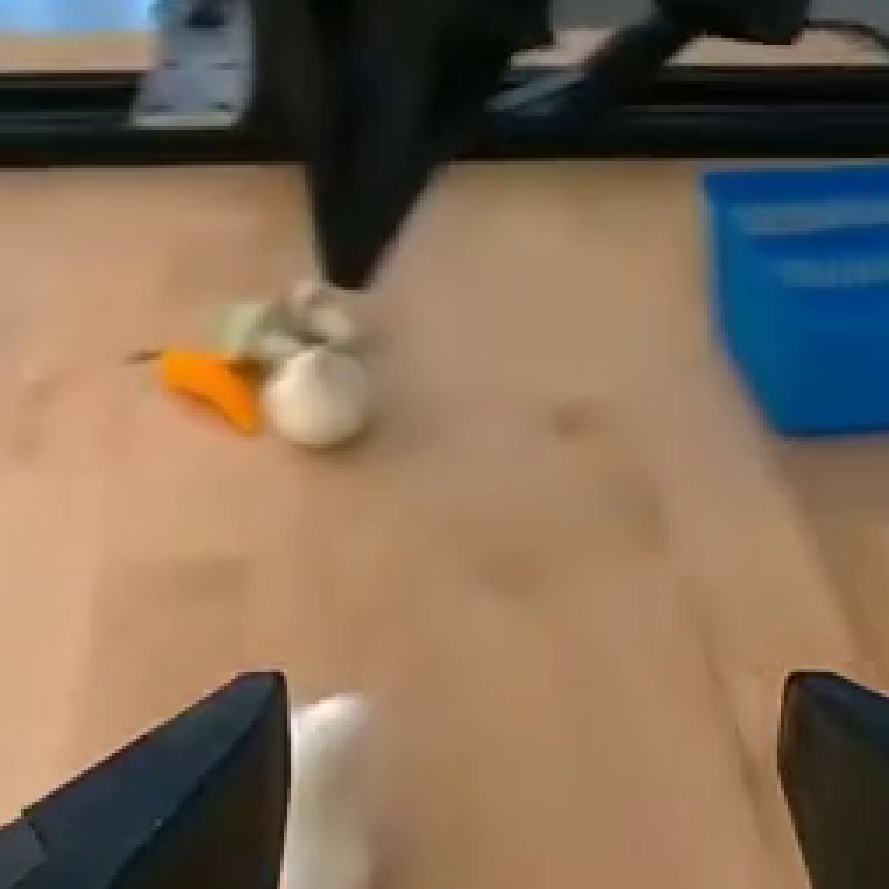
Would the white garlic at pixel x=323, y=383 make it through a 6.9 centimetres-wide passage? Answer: yes
